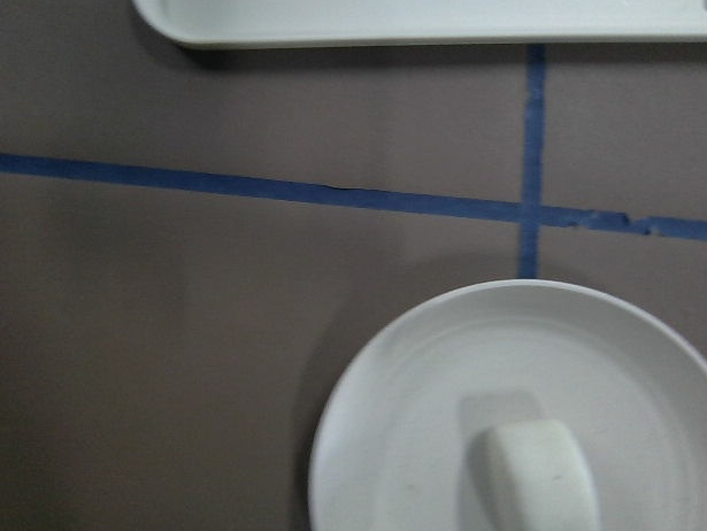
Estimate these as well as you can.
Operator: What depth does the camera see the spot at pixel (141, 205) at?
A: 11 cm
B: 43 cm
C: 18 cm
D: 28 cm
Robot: D: 28 cm
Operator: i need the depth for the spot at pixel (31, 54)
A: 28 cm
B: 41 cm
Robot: A: 28 cm
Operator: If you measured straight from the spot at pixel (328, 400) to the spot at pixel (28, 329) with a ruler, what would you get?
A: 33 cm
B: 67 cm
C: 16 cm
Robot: C: 16 cm
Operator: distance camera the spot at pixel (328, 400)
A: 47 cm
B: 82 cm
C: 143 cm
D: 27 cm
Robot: D: 27 cm
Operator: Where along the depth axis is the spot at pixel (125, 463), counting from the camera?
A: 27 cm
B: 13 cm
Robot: A: 27 cm
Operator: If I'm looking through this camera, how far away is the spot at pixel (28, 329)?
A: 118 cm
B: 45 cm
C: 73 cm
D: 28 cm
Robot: D: 28 cm
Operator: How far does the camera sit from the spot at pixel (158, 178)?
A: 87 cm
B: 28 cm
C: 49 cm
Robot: B: 28 cm
